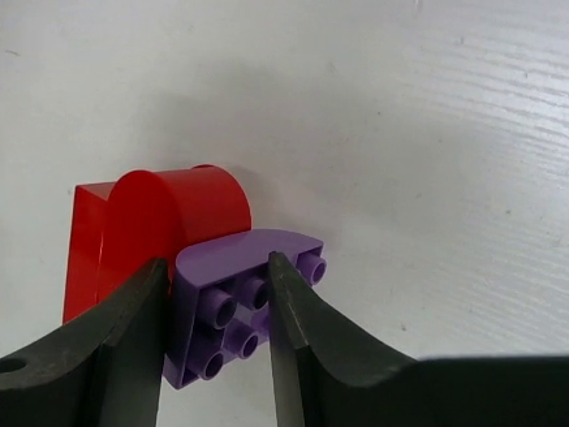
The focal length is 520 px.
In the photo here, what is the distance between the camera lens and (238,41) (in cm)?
21.7

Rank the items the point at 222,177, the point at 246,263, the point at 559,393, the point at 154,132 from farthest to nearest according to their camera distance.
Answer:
the point at 154,132, the point at 222,177, the point at 246,263, the point at 559,393

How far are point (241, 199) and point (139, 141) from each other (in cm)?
9.0

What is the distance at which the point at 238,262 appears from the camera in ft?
0.479

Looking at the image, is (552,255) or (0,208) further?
(0,208)

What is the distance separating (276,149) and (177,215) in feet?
0.253

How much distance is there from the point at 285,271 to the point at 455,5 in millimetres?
124

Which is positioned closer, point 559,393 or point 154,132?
point 559,393

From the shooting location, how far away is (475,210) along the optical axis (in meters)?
0.195

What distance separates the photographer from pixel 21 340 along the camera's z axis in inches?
11.11

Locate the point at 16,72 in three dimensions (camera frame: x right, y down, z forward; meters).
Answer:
(-0.144, -0.076, 0.261)

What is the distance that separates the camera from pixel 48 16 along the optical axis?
0.818 feet

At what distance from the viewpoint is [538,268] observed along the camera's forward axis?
0.191m

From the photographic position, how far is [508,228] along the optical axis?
0.192 metres

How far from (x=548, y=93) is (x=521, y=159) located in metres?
0.024

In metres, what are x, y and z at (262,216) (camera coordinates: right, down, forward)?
(-0.010, 0.001, 0.223)

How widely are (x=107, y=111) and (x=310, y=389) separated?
8.13 inches

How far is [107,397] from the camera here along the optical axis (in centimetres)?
8.1

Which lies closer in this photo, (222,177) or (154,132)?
(222,177)

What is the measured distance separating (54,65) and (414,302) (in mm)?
206

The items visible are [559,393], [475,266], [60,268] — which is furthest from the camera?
[60,268]

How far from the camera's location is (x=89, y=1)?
240 mm

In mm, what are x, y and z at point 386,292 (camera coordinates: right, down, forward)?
(40, 31, 210)
